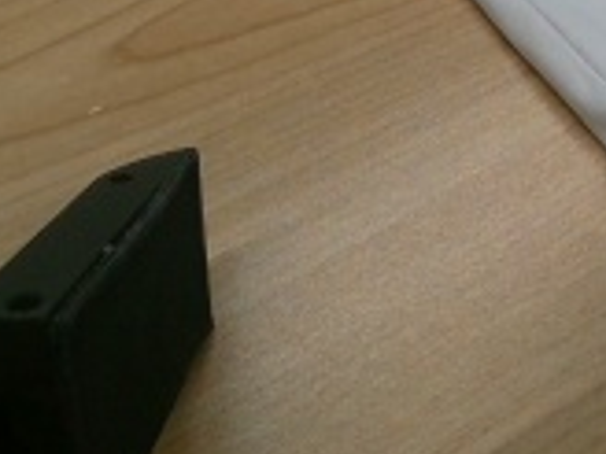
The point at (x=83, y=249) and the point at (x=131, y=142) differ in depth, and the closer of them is the point at (x=83, y=249).
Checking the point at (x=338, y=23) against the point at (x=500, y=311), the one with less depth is the point at (x=500, y=311).
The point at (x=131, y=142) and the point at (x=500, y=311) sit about 59 mm from each other.
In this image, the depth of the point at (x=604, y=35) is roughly 127 mm.
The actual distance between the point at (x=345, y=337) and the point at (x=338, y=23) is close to 53 mm.
